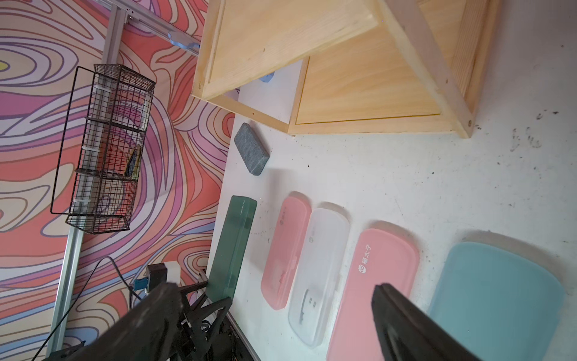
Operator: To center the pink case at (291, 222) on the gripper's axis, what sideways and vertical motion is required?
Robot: Right: 24 mm, down: 175 mm
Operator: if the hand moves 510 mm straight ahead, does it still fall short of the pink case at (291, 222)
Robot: No
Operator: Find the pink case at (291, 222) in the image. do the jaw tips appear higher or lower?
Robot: Lower
